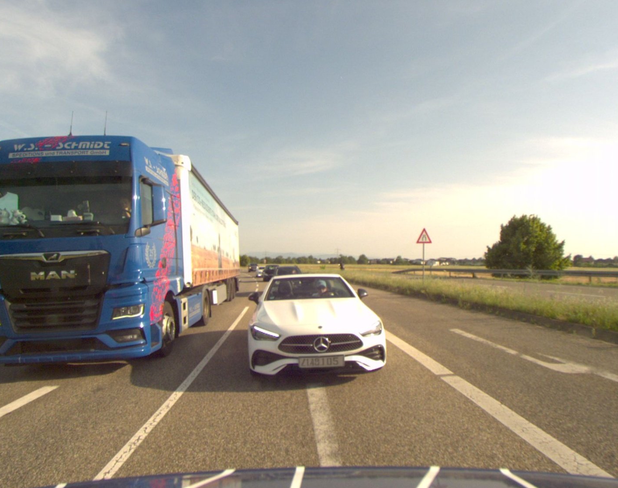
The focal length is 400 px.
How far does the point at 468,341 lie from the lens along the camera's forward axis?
8.06m

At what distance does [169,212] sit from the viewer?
25.4ft

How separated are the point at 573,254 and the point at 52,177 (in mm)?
37092

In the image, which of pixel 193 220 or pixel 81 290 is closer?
pixel 81 290

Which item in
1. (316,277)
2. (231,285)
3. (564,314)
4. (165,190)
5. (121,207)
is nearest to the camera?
(121,207)

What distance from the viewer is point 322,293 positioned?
7060 millimetres

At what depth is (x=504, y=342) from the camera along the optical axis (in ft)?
25.5

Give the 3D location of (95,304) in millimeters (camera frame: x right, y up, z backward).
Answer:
(-3044, -868, -5543)

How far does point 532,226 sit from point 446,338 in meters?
28.3

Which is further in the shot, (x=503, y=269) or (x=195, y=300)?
(x=503, y=269)

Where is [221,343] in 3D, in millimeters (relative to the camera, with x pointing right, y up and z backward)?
(-1901, -2161, -8403)

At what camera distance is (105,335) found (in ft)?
18.0

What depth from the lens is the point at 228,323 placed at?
1157 cm

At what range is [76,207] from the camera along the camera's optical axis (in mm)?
6810

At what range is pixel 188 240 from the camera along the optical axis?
8543 mm

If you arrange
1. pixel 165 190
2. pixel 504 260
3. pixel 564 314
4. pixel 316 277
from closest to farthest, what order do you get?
pixel 165 190 → pixel 564 314 → pixel 504 260 → pixel 316 277

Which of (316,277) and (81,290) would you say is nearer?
(81,290)

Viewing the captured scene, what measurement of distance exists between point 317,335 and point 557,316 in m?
6.82

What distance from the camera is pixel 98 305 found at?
5.80 meters

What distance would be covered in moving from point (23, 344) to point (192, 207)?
4.62 metres

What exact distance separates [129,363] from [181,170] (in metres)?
4.48

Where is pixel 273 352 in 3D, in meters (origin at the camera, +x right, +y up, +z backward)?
(-0.46, -1.38, -4.96)

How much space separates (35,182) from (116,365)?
2.88 m
